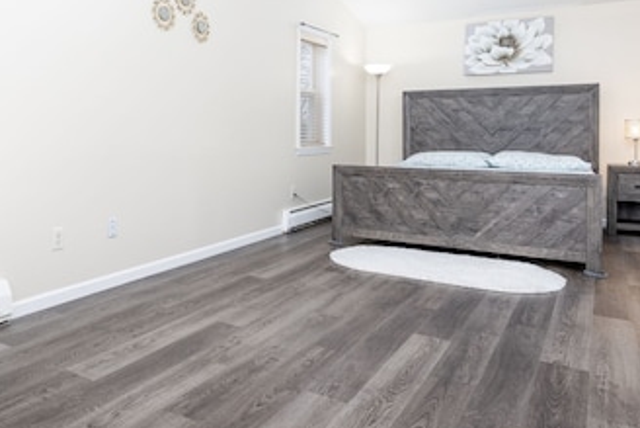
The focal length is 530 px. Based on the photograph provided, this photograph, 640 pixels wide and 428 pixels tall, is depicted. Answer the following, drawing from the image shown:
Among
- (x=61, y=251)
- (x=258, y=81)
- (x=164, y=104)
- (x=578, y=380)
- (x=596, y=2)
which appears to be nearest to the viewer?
(x=578, y=380)

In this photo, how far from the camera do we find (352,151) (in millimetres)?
6359

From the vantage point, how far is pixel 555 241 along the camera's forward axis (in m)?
4.03

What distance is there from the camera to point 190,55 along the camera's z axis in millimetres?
3699

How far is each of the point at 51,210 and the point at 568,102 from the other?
5.00m

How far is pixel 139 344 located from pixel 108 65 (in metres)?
1.71

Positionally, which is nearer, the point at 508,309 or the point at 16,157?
the point at 16,157

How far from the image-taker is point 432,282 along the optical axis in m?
3.58

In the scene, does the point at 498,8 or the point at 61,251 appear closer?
the point at 61,251

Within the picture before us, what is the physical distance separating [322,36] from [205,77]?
2054 millimetres

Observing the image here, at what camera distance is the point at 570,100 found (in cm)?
562

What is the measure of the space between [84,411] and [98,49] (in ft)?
6.85

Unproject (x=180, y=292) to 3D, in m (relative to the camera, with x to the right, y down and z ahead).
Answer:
(-0.87, 0.47, 3.21)

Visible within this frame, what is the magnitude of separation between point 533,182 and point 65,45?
10.8ft

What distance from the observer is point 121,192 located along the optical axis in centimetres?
326

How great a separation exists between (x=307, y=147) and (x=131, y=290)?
2717mm

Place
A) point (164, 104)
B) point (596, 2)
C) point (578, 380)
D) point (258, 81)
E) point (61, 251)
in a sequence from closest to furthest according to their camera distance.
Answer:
point (578, 380)
point (61, 251)
point (164, 104)
point (258, 81)
point (596, 2)

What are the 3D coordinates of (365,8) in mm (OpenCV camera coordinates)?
(511, -2403, 6050)

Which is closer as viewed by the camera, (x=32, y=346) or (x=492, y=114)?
(x=32, y=346)

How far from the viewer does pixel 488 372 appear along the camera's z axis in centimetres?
234

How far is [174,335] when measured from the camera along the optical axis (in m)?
2.56

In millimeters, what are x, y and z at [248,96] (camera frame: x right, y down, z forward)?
(-627, -1015, 4412)

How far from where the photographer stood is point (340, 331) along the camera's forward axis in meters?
2.71
